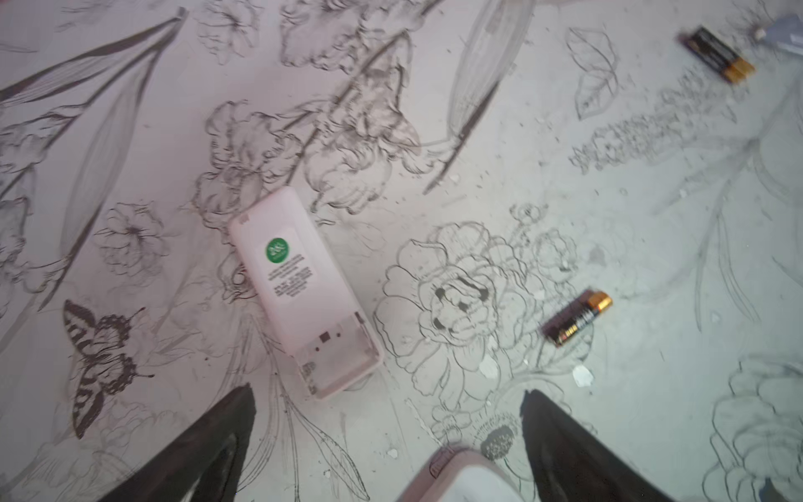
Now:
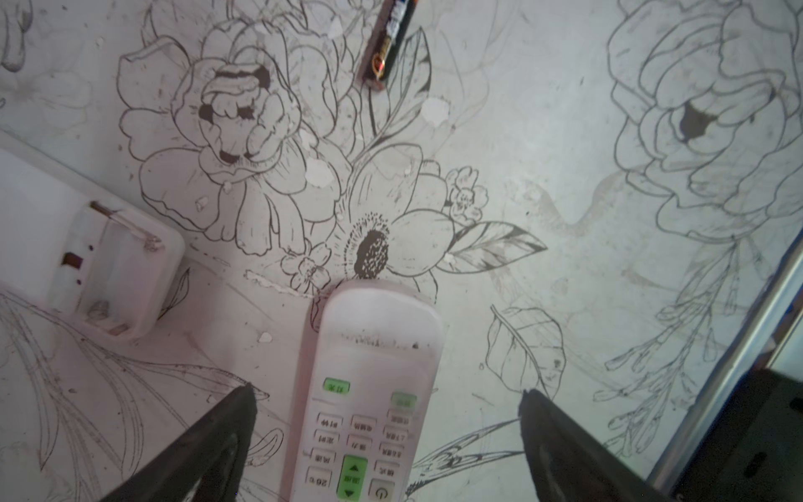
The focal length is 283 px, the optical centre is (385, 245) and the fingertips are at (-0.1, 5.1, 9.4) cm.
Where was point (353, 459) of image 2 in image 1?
out of view
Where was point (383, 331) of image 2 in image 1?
out of view
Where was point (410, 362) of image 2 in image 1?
out of view
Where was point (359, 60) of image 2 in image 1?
[547, 320]
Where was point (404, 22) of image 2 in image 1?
[588, 322]
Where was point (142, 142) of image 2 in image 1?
[393, 286]
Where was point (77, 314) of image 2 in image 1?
[299, 365]
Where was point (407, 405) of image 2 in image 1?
out of view
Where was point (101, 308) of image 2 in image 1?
[309, 366]
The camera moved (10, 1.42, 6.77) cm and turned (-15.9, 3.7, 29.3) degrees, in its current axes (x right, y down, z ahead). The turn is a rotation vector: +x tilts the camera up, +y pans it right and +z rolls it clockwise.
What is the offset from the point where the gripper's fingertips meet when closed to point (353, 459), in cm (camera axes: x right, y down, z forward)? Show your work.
Match in image 1: out of view, so can't triangulate
Depth ≈ 13.3 cm
Right of the camera ≈ -1.5 cm
Down from the camera ≈ 9.5 cm
Offset = (right, down, depth) − fingertips = (-1.5, 9.5, 13.3) − (-0.1, 5.1, 9.4) = (-1.4, 4.4, 3.9) cm
Between the fingers? no
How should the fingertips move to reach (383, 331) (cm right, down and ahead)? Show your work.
Match in image 1: out of view, so can't triangulate
Depth ≈ 12.3 cm
Right of the camera ≈ -0.1 cm
Down from the camera ≈ 3.5 cm
Offset = (right, down, depth) − fingertips = (-0.1, 3.5, 12.3) − (-0.1, 5.1, 9.4) = (0.0, -1.6, 2.9) cm
Between the fingers? no
